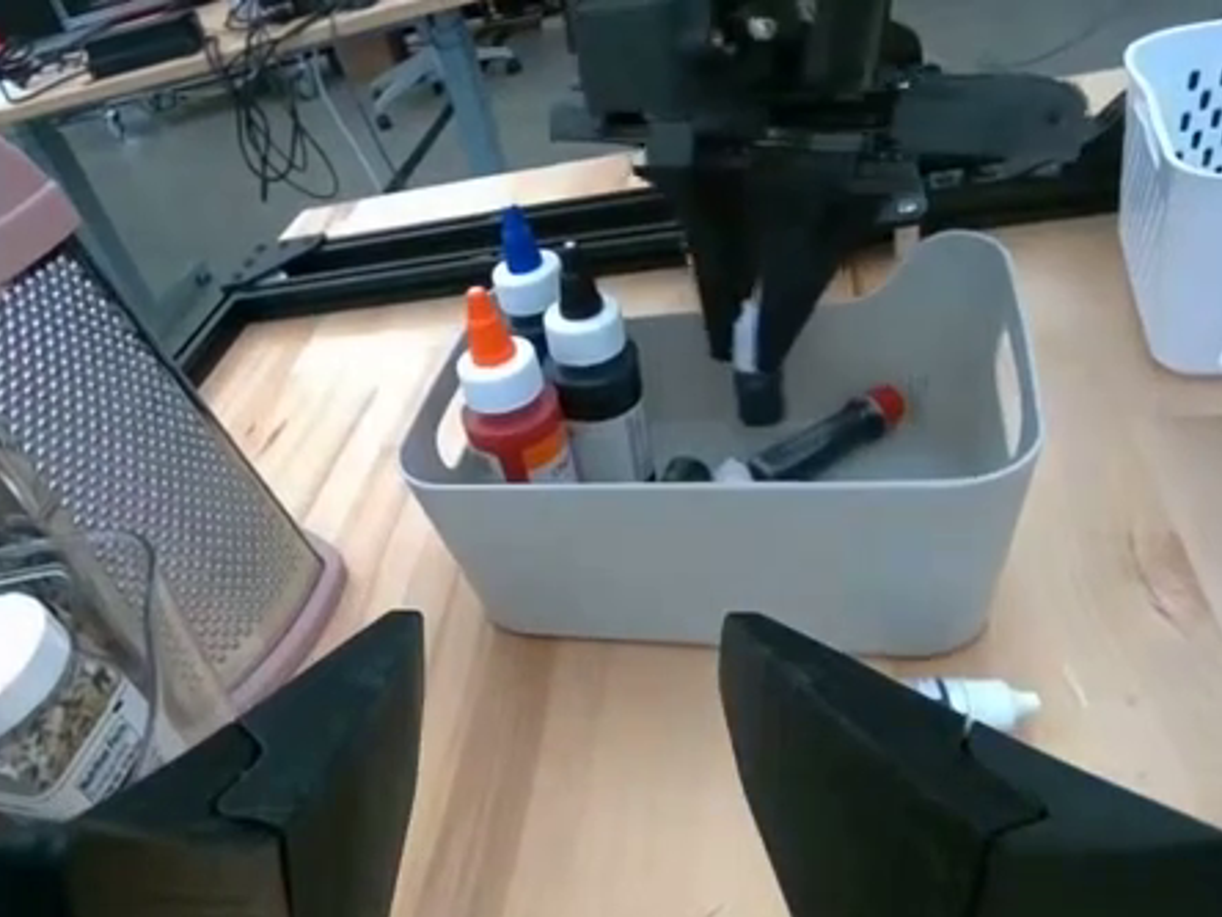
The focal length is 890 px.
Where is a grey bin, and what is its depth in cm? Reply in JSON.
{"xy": [959, 497], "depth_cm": 22.8}
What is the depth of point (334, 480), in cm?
44.3
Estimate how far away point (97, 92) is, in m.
1.852
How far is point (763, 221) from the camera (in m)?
0.289
